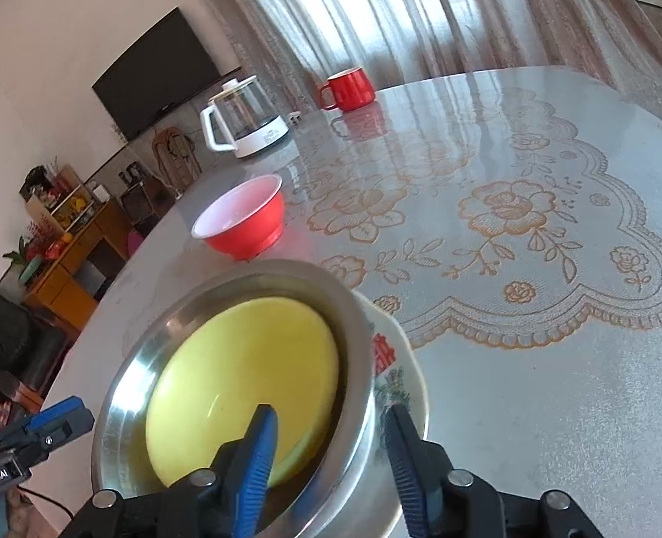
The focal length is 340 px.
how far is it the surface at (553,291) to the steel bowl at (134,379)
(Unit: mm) 274
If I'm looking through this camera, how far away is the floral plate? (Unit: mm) 147
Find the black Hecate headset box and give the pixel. not in frame
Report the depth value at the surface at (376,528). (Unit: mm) 94
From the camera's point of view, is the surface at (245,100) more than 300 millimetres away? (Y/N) Y
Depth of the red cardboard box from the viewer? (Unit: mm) no red cardboard box in view
